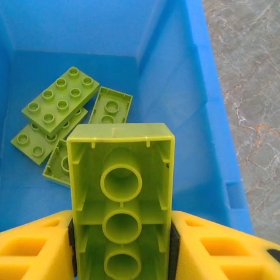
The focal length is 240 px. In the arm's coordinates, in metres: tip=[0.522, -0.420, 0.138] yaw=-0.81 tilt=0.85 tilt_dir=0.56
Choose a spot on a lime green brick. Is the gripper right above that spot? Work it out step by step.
Lime green brick: pixel (121, 188)
Going straight down, the gripper lands at: (122, 222)
Offset right in the picture ≈ -0.003 m
Offset up in the picture ≈ 0.011 m
Picture right, in the arm's axes = (cos(yaw), sin(yaw)) = (cos(-0.81), sin(-0.81)) = (0.689, -0.724)
Picture up, in the arm's axes = (-sin(yaw), cos(yaw)) = (0.724, 0.689)
Move = offset right × picture right + offset up × picture up = -0.003 × (0.689, -0.724) + 0.011 × (0.724, 0.689) = (0.006, 0.010) m
Target = tip + move = (0.522, -0.420) + (0.006, 0.010) = (0.528, -0.410) m
Distance to move = √(0.006² + 0.010²) = 0.012 m
Lined up (within 0.02 m)? 0.012 < 0.02, so yes
